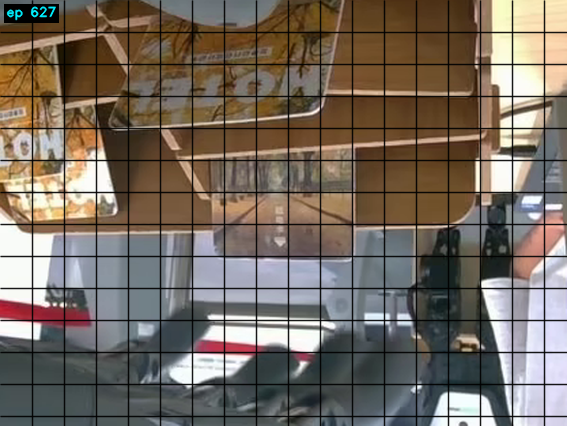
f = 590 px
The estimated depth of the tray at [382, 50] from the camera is 16.8 cm.
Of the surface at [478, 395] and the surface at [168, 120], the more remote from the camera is the surface at [478, 395].
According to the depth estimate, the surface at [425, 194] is 19.7 cm from the camera.
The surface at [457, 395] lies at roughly 186.2 cm from the camera.
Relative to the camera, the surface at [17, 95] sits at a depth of 19.5 cm.
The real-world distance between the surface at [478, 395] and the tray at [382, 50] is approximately 189.5 cm.
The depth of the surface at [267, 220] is 20.8 cm.
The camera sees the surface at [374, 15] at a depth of 17.0 cm.
